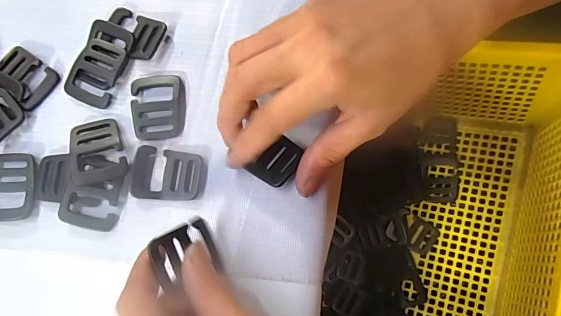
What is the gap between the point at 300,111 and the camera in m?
0.199

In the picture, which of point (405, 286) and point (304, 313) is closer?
point (304, 313)

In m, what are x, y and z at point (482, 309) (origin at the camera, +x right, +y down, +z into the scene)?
(0.177, 0.133, 0.344)

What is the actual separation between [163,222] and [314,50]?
13.3 cm

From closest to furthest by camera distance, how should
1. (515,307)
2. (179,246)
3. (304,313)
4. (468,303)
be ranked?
(179,246) < (304,313) < (515,307) < (468,303)

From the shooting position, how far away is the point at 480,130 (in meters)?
0.387

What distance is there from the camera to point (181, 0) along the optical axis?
0.274 m

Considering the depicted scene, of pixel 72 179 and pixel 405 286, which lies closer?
pixel 72 179

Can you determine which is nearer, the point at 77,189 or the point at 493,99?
the point at 77,189

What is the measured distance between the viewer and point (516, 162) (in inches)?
14.50

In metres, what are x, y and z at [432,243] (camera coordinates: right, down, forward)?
(0.143, 0.081, 0.372)

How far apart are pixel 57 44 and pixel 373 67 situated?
0.699 ft

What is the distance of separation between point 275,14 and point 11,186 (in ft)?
0.673

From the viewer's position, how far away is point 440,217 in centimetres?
37.6

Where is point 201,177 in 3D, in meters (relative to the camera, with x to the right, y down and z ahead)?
(-0.049, 0.012, 0.239)

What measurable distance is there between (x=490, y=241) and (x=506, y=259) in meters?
0.019

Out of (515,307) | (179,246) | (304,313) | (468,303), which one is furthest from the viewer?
(468,303)

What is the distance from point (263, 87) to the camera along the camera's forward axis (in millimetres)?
204

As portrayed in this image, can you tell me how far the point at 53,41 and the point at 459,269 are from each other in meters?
0.377

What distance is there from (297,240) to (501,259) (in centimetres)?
22.2

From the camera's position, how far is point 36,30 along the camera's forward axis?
0.268 m

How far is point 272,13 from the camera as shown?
10.74 inches

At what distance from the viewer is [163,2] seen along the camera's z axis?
27.3 cm
